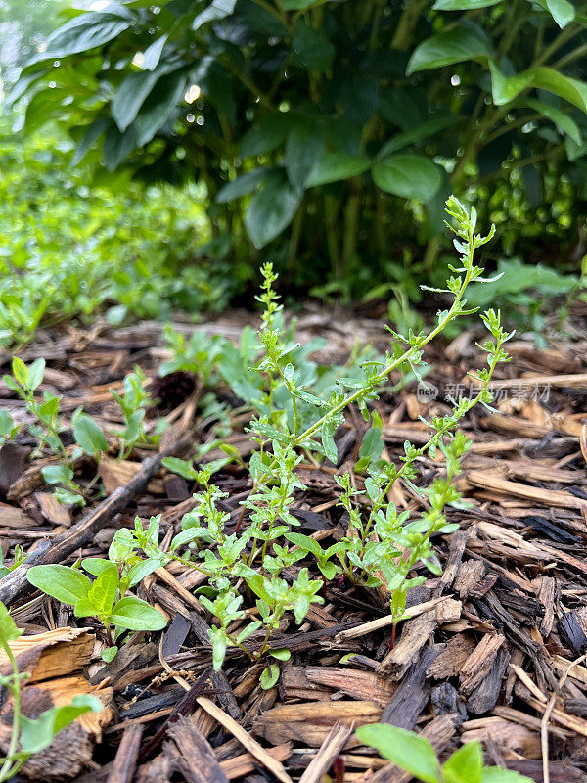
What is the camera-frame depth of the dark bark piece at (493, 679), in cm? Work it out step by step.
Edges: (508, 651), (468, 712)
Physical size across the line of sight: about 2.6 cm
Size in the image = sqrt((508 - 468)^2 + (712 - 651)^2) = 73 px
Focal length: about 590 px
Distance = focal length * physical size / size in the image = 590 * 2.6 / 73 = 21.0 cm
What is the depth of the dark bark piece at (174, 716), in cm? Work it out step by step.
Edges: (211, 670), (138, 760)
Physical size across the line of sight: about 4.0 cm
Size in the image = sqrt((211 - 138)^2 + (760 - 670)^2) = 116 px
Distance = focal length * physical size / size in the image = 590 * 4.0 / 116 = 20.3 cm
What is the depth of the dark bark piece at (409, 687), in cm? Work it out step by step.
Edges: (439, 643), (396, 726)
Physical size across the line of sight: about 3.2 cm
Size in the image = sqrt((439 - 396)^2 + (726 - 643)^2) = 93 px
Distance = focal length * physical size / size in the image = 590 * 3.2 / 93 = 20.3 cm
